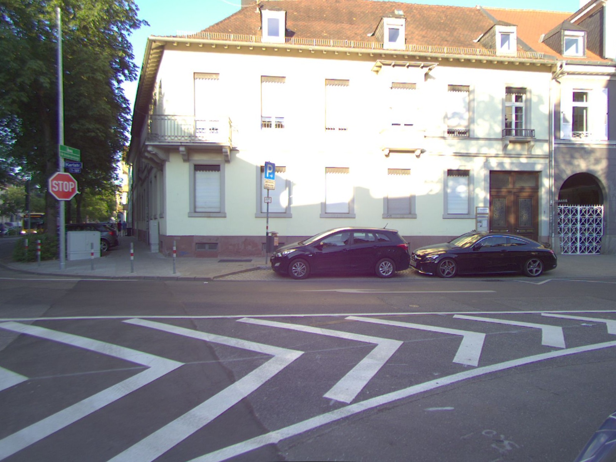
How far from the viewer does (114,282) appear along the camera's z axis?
33.5ft

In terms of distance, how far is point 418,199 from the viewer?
16349mm

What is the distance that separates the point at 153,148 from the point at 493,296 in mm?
12710

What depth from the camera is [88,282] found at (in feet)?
33.4

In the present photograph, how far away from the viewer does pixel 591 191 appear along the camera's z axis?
19.1 metres

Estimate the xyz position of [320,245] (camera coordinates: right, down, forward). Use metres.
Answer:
(0.38, 0.40, 11.45)

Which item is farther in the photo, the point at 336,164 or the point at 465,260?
the point at 336,164

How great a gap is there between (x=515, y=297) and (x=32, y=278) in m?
12.6

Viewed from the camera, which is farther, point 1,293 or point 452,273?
point 452,273

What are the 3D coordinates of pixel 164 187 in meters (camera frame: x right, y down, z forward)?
(-5.94, -1.74, 16.00)

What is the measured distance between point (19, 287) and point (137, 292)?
333 cm

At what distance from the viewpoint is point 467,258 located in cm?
1173

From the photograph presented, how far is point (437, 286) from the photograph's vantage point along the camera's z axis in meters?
9.73

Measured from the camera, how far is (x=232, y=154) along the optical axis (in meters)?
15.6

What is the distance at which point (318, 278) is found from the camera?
11313 mm

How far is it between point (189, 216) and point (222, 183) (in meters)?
1.84

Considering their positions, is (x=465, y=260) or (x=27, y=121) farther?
(x=27, y=121)

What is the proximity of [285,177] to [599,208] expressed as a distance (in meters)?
14.4

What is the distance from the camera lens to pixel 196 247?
15.6 meters

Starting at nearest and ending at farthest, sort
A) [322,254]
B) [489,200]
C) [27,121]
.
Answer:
[322,254]
[489,200]
[27,121]

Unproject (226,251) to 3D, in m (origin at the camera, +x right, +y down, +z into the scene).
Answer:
(-3.32, 0.79, 15.67)

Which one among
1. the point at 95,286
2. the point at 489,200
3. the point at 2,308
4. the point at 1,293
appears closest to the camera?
the point at 2,308

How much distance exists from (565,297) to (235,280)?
8088 millimetres
